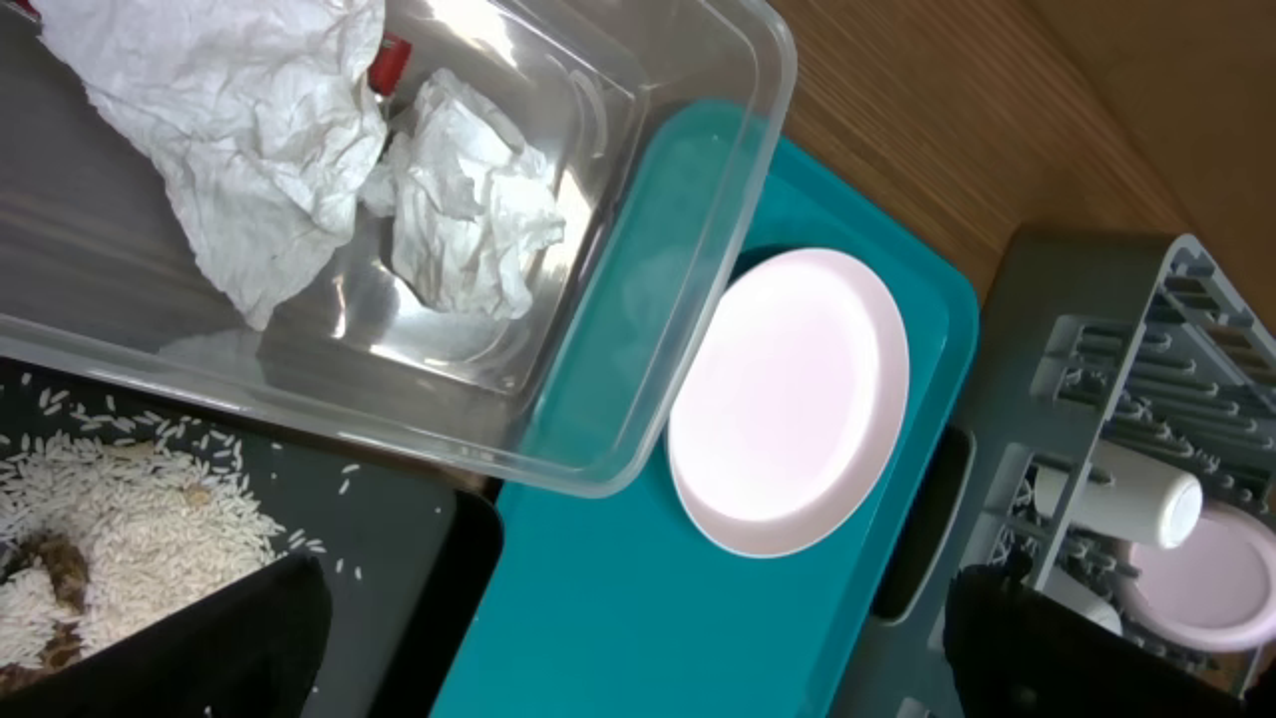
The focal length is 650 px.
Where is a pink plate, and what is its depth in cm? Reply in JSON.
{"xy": [786, 419], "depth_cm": 41.0}
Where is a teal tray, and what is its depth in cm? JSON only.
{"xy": [635, 625], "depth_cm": 37.9}
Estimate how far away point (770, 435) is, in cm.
40.5
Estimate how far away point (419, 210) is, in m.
0.246
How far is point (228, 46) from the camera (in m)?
0.206
